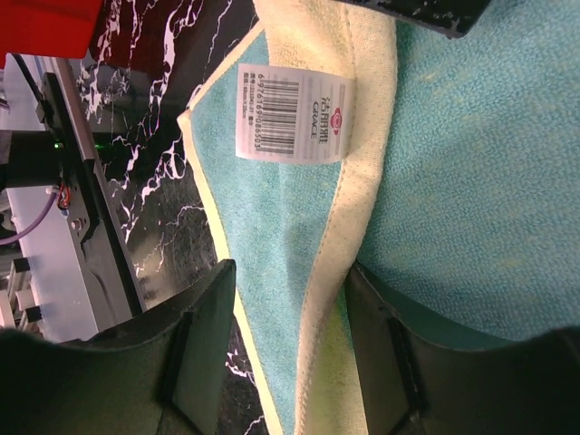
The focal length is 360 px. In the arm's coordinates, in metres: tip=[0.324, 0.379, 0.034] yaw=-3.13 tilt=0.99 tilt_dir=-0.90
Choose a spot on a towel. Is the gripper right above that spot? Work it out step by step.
Towel: pixel (291, 222)
Where the gripper would land: (311, 261)
Error right in the picture ≈ -0.012 m
Error up in the picture ≈ 0.017 m
Picture right, in the arm's axes = (cos(yaw), sin(yaw)) = (cos(-3.13), sin(-3.13)) = (-1.000, -0.012)
Picture up, in the arm's axes = (-sin(yaw), cos(yaw)) = (0.012, -1.000)
Move = error right · picture right + error up · picture up = -0.012 · (-1.000, -0.012) + 0.017 · (0.012, -1.000) = (0.012, -0.017) m
New position = tip + move = (0.324, 0.379) + (0.012, -0.017) = (0.336, 0.362) m
Distance to move = √(0.012² + (-0.017)²) = 0.021 m
Lined up (within 0.02 m)? 0.021 ≥ 0.02, so no
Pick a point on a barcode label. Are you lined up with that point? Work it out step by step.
Barcode label: pixel (293, 120)
Where the gripper would land: (311, 261)
Error right in the picture ≈ 0.020 m, after correcting for the viewing angle (in raw pixels, the point is left of the landing spot)
Error up in the picture ≈ 0.057 m
Picture right, in the arm's axes = (cos(yaw), sin(yaw)) = (cos(-3.13), sin(-3.13)) = (-1.000, -0.012)
Picture up, in the arm's axes = (-sin(yaw), cos(yaw)) = (0.012, -1.000)
Move = error right · picture right + error up · picture up = 0.020 · (-1.000, -0.012) + 0.057 · (0.012, -1.000) = (-0.019, -0.057) m
New position = tip + move = (0.324, 0.379) + (-0.019, -0.057) = (0.305, 0.322) m
Distance to move = √((-0.019)² + (-0.057)²) = 0.060 m
Lined up (within 0.02 m)? 0.060 ≥ 0.02, so no
